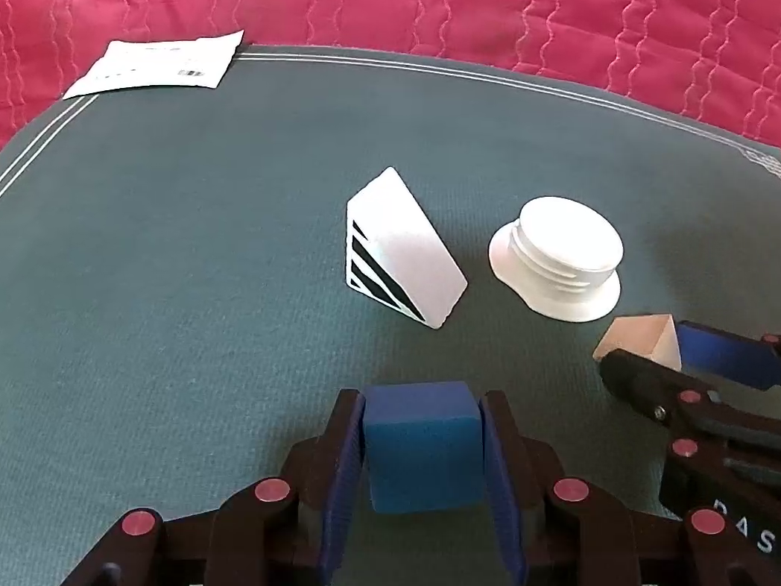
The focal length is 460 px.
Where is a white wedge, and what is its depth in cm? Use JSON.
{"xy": [402, 248], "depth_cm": 16.9}
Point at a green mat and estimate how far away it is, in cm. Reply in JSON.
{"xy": [126, 244], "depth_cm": 18.3}
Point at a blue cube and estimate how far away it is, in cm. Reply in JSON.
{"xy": [420, 446], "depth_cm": 11.0}
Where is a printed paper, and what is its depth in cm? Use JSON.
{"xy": [159, 65], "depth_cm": 30.8}
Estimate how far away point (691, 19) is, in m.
0.36
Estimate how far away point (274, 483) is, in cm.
8.1
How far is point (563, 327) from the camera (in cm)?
18.9
